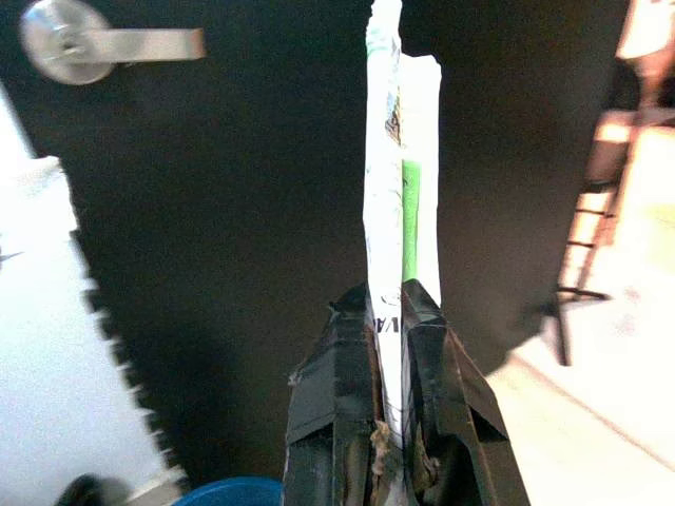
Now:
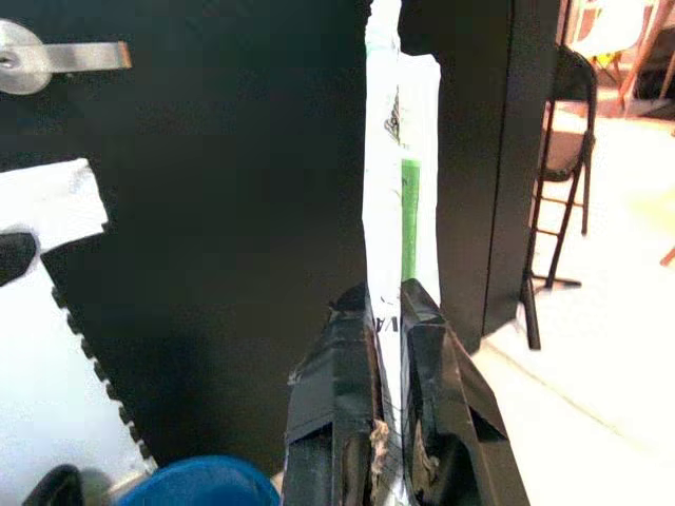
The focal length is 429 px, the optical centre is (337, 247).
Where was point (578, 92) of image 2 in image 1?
[621, 100]
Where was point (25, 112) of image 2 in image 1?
[81, 103]
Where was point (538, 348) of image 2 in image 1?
[570, 364]
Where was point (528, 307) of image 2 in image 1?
[559, 320]
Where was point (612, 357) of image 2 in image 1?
[646, 377]
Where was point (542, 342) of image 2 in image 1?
[574, 357]
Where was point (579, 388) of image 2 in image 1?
[613, 408]
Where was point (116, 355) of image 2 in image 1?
[153, 365]
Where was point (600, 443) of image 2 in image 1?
[638, 468]
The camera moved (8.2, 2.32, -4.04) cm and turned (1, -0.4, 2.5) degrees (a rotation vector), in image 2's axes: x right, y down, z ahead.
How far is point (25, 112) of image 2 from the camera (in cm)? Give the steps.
Same point in image 1: (81, 103)
Lens distortion: small
Without the rotation = (81, 103) rotated by (-1, 0.4, -2.5) degrees = (81, 123)
Parallax in x = 81 - 25 = 56 px
Pixels from centre = 81 - 337 = -256 px
Depth = (focal length · move right - pixels from centre · move ahead) / parallax = (429 · 8.2 - (-256) · (-4.04)) / 56 = (3517.8 - 1034.24) / 56 = 2483.56 / 56 = 44.3 cm
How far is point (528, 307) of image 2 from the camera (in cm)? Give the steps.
Same point in image 1: (559, 320)
Lens distortion: small
Without the rotation = (559, 320) rotated by (-1, 0.4, -2.5) degrees = (567, 318)
Parallax in x = 567 - 528 = 39 px
Pixels from centre = 567 - 337 = 230 px
Depth = (focal length · move right - pixels from centre · move ahead) / parallax = (429 · 8.2 - 230 · (-4.04)) / 39 = (3517.8 - (-929.2)) / 39 = 4447 / 39 = 114.0 cm
